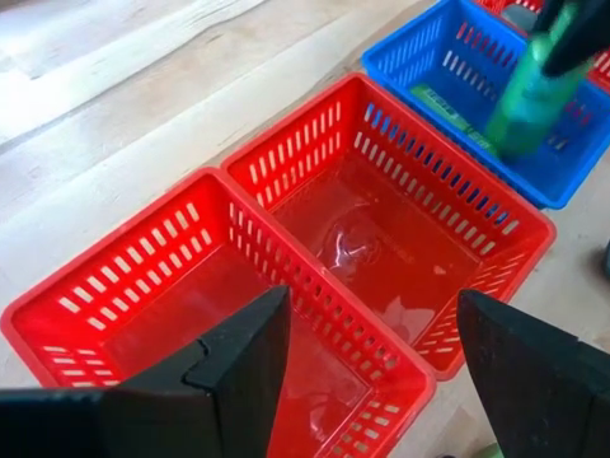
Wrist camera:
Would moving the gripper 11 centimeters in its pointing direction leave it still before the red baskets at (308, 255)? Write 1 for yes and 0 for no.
0
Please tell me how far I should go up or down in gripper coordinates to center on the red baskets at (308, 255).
down by 2.0 centimeters
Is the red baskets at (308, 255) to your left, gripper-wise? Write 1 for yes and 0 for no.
1
